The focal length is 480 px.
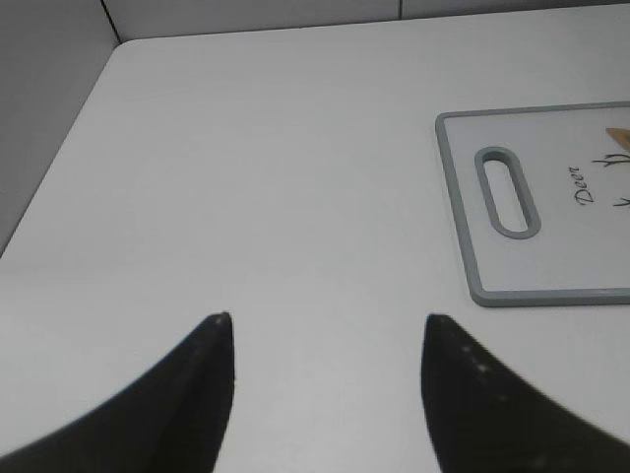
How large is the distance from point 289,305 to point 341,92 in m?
0.29

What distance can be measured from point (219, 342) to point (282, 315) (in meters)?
0.29

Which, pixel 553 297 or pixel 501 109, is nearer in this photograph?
pixel 553 297

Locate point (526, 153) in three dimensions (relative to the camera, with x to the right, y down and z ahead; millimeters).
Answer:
(201, -65, 468)

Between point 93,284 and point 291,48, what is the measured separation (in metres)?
0.39

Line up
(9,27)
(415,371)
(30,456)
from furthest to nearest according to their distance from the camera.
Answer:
(9,27)
(415,371)
(30,456)

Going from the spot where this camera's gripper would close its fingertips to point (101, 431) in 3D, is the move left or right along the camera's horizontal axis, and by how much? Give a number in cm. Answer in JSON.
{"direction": "left", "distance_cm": 3.3}

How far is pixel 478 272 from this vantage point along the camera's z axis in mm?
389

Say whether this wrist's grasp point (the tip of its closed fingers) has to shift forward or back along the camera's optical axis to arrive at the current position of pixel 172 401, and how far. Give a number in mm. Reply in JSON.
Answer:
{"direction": "back", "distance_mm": 40}

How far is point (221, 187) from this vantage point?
19.15 inches

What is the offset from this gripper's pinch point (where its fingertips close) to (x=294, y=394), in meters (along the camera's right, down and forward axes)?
(-0.018, 0.091, 0.226)

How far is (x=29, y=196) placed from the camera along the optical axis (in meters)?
0.50

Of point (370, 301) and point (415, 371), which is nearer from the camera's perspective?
point (415, 371)

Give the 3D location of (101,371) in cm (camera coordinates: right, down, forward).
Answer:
(-16.4, 11.5, 37.1)

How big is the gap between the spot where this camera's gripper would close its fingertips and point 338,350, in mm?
253

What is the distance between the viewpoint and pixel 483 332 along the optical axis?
36.2cm

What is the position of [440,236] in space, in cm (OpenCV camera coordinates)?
(10.7, 1.4, 42.1)

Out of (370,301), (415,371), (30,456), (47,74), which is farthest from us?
(47,74)

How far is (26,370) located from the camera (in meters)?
0.38

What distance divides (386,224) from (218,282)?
157mm

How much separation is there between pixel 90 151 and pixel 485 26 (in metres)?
0.51

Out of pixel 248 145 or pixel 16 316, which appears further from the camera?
pixel 248 145

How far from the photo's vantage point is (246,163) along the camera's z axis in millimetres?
506

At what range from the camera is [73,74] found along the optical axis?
1.907 ft

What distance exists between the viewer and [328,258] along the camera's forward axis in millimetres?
418

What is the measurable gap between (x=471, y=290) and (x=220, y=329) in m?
0.31

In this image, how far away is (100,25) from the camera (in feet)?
2.12
